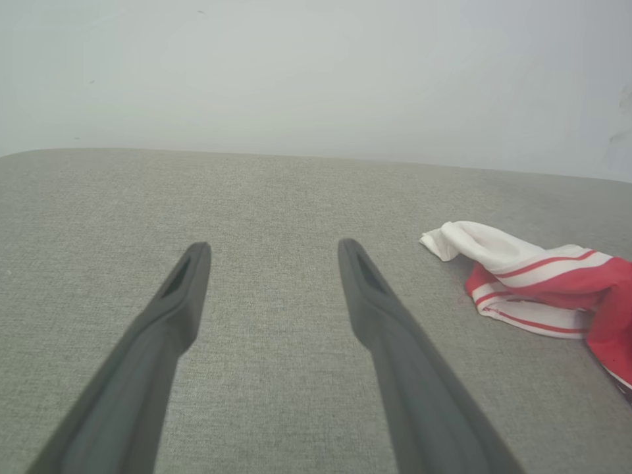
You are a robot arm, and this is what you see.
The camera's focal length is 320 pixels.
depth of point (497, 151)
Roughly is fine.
Looks like 70 cm.
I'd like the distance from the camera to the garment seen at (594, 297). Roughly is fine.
It's about 24 cm away.
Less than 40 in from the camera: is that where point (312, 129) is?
yes
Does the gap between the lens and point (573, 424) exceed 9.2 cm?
yes
